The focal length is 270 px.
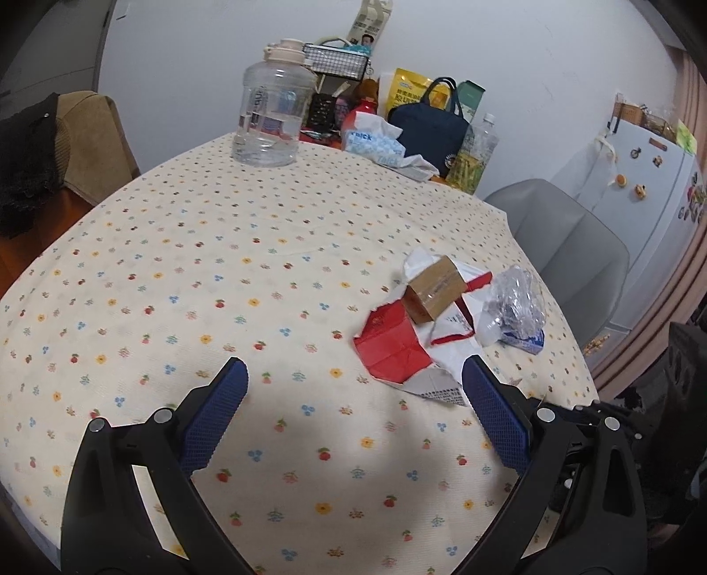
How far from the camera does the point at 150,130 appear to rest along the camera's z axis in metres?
0.886

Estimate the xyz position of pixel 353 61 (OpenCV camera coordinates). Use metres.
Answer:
(0.000, -0.714, 0.660)

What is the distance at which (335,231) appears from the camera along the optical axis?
302 mm

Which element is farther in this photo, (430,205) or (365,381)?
(430,205)

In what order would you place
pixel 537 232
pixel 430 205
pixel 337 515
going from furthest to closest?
pixel 537 232 → pixel 430 205 → pixel 337 515

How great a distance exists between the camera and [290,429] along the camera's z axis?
13.3 centimetres

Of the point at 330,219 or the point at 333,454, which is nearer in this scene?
the point at 333,454

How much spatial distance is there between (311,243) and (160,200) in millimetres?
202

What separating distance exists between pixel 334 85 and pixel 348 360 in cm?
88.4

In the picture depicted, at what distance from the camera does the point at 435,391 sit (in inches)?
6.61

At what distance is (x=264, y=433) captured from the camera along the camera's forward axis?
0.126 meters

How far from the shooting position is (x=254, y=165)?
398 mm

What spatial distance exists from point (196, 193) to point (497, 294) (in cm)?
35.6

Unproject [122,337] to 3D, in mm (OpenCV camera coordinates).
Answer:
(-157, 37, 132)

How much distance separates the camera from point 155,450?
0.152 feet

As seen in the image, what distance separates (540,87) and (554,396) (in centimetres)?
120.6

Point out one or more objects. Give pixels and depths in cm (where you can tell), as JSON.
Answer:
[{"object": "grey chair", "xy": [570, 247], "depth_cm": 54.9}, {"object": "clear bottle", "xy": [475, 155]}, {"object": "white fridge", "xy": [653, 186]}, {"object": "blue tissue box", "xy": [376, 144], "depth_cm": 55.8}, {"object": "big clear water jug", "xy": [271, 119]}, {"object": "zipped navy lunch bag", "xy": [431, 126], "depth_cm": 61.7}]

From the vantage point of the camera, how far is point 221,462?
0.106 metres
